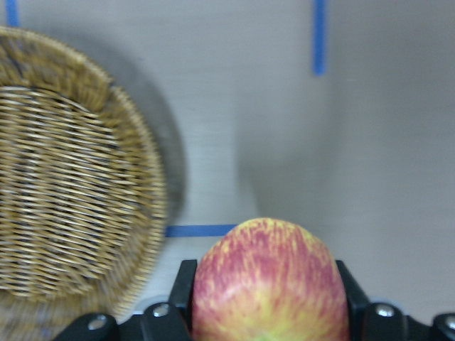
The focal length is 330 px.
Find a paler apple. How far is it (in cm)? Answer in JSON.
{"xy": [269, 283], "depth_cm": 10.7}
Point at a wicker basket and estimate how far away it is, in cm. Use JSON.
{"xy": [82, 181], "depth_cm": 26.6}
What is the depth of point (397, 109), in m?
0.25
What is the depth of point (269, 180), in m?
0.26
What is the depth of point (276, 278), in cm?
10.7
